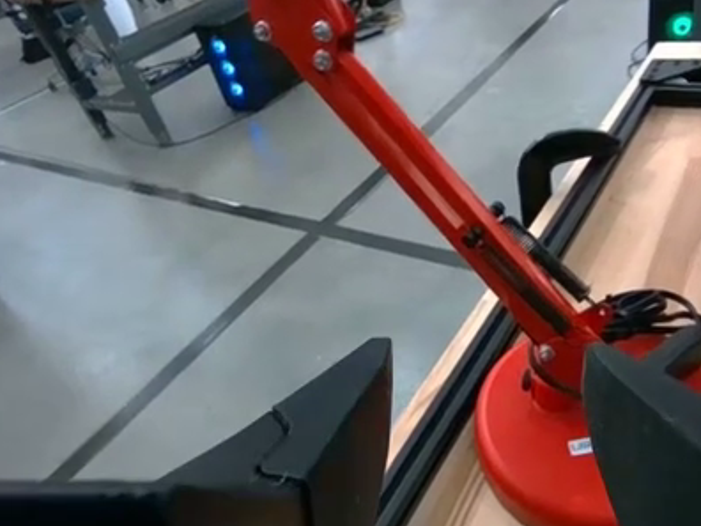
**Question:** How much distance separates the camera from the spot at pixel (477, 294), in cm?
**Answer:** 167.1 cm

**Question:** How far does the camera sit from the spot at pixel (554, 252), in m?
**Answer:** 0.441 m

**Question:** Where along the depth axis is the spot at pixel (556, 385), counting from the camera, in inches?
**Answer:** 11.4 in

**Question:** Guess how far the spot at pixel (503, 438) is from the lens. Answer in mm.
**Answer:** 314 mm

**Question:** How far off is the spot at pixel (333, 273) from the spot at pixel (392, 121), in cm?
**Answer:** 168.8 cm

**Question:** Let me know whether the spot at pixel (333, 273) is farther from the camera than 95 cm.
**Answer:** Yes

